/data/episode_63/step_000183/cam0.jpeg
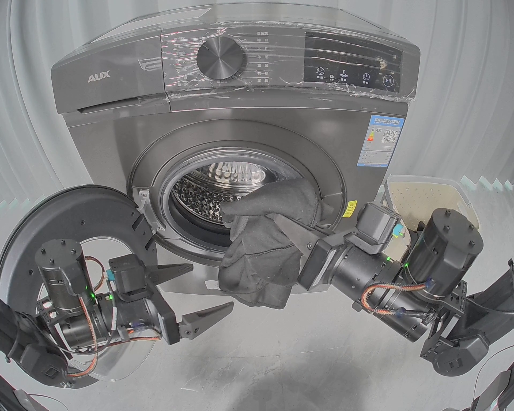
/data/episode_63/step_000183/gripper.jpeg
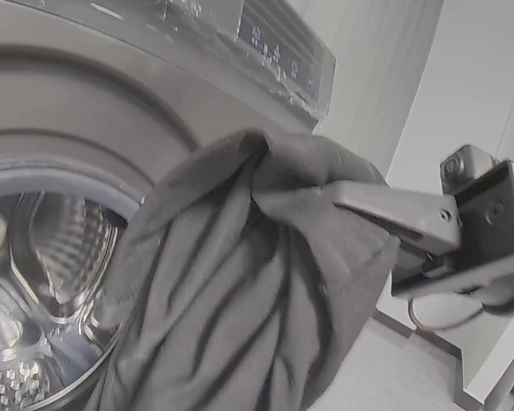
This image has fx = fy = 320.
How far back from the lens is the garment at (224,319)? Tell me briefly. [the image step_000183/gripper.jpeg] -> Approximately 0.133m.
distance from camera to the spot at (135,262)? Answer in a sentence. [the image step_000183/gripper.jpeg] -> The depth is 0.148m.
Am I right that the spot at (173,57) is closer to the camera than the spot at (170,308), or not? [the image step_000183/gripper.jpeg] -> No.
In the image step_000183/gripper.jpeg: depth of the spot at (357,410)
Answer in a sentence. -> The depth is 1.077m.
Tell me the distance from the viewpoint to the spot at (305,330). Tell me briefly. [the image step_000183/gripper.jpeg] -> 0.125m from the camera.
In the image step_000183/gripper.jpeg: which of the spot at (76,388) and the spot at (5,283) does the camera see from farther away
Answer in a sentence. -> The spot at (5,283) is the more distant one.
